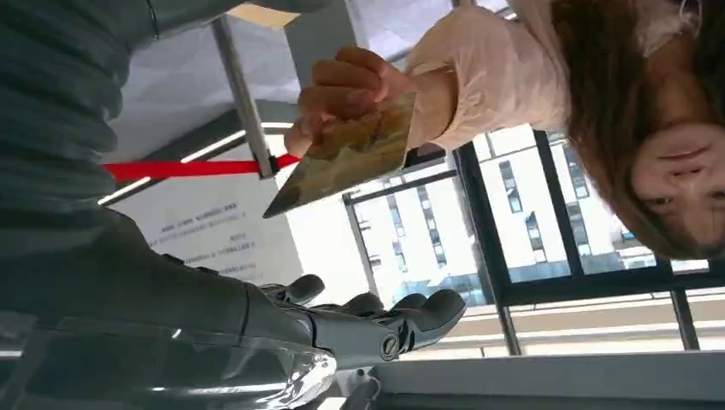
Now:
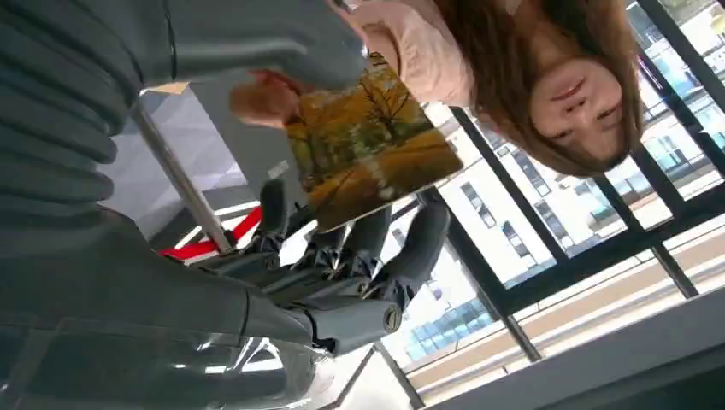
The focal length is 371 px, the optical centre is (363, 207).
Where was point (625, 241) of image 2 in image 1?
[647, 277]
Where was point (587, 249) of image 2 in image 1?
[605, 272]
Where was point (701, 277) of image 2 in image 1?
[709, 333]
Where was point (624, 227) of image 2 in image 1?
[651, 260]
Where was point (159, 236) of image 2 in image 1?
[201, 129]
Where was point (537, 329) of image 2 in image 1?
[526, 325]
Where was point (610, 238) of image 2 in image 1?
[632, 268]
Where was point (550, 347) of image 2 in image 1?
[533, 345]
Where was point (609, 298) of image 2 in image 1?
[607, 321]
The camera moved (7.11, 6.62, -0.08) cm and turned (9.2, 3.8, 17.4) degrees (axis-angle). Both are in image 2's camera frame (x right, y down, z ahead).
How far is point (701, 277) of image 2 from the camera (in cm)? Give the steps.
In image 1: (709, 333)
Lens distortion: small
Corrected for the turn = (709, 333) rotated by (-9.2, -3.8, -17.4) degrees = (709, 285)
Disparity in x = 709 - 701 = 8 px, too small to triangulate
Estimated depth ≈ 336.5 cm
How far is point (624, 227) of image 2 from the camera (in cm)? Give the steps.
In image 1: (651, 260)
Lens distortion: small
Corrected for the turn = (651, 260) rotated by (-9.2, -3.8, -17.4) degrees = (629, 234)
Disparity in y = 234 - 227 = 7 px, too small to triangulate
Estimated depth ≈ 317.9 cm
